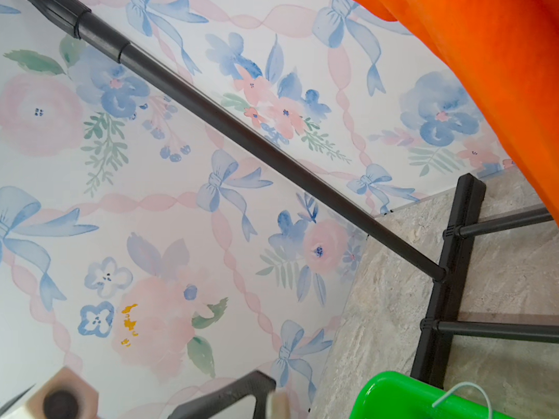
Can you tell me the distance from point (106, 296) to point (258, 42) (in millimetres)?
514

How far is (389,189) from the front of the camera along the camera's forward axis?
2.639 feet

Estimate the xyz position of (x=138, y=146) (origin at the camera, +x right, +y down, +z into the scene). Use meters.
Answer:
(-0.283, -0.118, 0.793)

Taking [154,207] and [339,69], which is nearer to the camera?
[339,69]

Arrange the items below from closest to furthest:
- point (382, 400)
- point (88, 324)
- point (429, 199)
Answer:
point (382, 400)
point (88, 324)
point (429, 199)

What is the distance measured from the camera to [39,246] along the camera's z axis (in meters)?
0.679

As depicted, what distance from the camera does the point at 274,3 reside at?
0.576m

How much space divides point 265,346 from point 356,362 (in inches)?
8.78

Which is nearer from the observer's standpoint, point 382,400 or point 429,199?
point 382,400

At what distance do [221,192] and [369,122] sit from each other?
1.205 ft

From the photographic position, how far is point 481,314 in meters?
0.464

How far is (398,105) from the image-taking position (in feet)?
1.984

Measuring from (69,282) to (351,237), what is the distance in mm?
627

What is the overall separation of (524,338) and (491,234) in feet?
0.634

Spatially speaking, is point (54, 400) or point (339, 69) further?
point (339, 69)

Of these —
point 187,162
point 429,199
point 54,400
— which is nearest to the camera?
point 54,400

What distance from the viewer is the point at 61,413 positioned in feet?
0.638

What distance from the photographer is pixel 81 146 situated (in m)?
0.749

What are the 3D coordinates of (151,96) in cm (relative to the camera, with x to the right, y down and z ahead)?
(-26.6, -22.3, 83.1)

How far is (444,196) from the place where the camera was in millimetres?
677

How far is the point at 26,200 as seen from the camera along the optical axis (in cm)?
68.9

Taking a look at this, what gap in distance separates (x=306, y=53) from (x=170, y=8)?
10.06 inches

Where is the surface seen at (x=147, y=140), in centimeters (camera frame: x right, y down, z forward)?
(-26.9, -13.0, 80.3)
